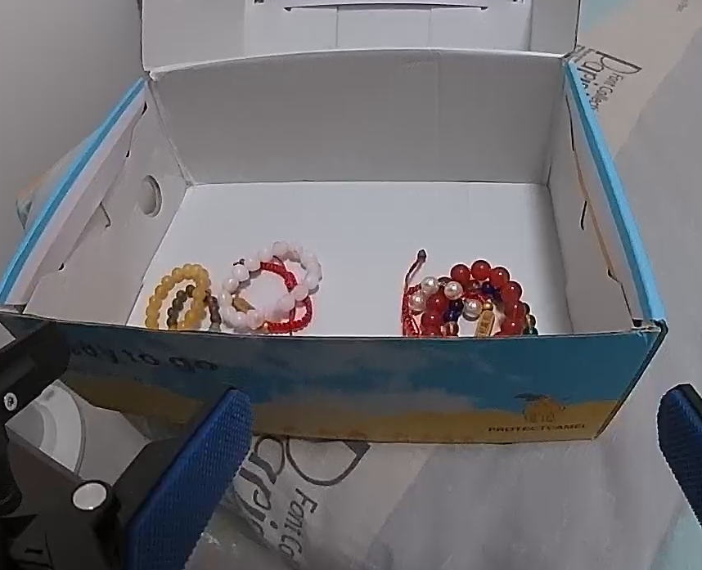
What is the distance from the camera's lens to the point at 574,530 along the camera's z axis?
0.227 metres

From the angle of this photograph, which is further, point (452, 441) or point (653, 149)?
point (653, 149)

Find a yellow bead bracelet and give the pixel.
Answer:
[172,284]

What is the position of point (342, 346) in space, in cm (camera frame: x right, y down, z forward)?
(-0.4, 2.3, 19.2)

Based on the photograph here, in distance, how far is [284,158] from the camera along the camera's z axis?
41.0 cm

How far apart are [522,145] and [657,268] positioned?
0.140 meters

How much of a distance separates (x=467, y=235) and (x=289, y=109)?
0.168 meters

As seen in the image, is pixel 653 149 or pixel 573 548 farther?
pixel 653 149

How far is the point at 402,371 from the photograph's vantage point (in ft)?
0.668

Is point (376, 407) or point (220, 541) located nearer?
point (376, 407)

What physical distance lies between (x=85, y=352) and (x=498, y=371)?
20.5cm

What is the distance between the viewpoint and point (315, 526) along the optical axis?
280 millimetres

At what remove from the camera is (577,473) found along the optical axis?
0.803 ft

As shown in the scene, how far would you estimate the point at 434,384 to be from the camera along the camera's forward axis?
0.691ft

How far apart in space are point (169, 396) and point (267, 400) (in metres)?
0.061

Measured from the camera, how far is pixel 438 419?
243 millimetres

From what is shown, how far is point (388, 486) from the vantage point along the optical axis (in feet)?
0.876

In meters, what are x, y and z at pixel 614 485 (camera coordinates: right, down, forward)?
(0.139, 0.114, 0.235)
